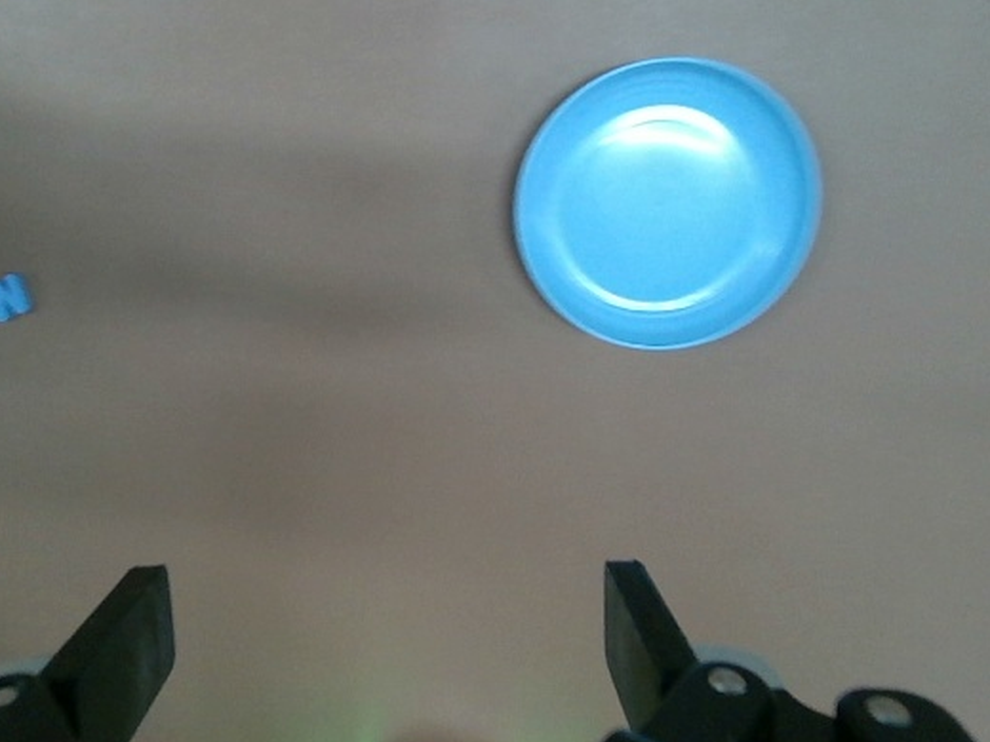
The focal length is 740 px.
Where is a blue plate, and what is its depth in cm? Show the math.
Position in the image: (669, 193)
Edge pixels: (514, 204), (819, 204)
Apparent size = 819 - 514 = 305 px
Physical size ≈ 19.9 cm
Distance from the camera = focal length * physical size / apparent size = 740 * 19.9 / 305 = 48.3 cm
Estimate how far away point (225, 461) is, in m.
0.603
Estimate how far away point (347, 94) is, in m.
0.514
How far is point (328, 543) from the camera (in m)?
0.614
